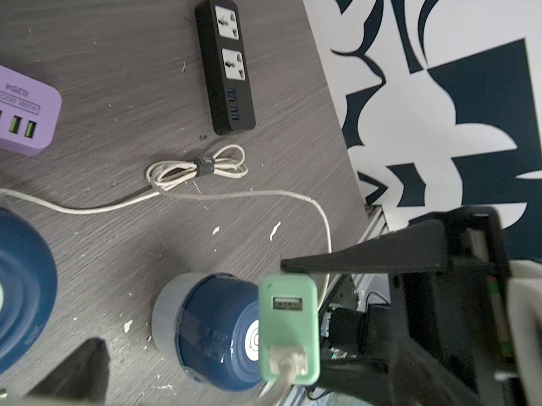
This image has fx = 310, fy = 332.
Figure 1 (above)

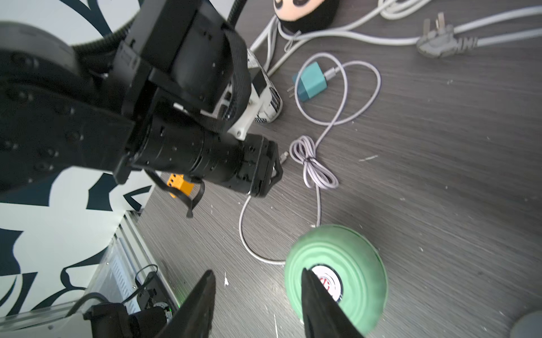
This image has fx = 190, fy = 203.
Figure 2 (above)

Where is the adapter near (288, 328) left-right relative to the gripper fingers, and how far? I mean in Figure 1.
19 mm right
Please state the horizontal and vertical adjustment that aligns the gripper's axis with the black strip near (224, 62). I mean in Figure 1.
20 mm left / 37 mm up
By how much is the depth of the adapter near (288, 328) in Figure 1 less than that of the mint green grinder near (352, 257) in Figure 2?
24 mm
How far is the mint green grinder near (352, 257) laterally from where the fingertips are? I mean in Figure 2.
71 mm right
